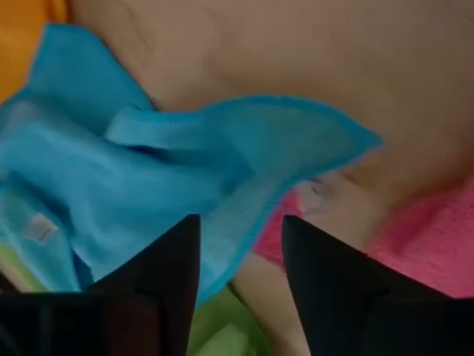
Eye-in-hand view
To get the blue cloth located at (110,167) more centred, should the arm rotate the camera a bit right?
no
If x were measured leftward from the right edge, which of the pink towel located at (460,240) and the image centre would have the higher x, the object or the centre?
the centre
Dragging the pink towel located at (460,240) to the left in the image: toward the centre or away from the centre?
toward the centre
